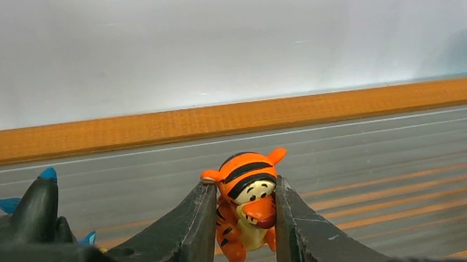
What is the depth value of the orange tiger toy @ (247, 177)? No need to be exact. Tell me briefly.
Around 13 centimetres.

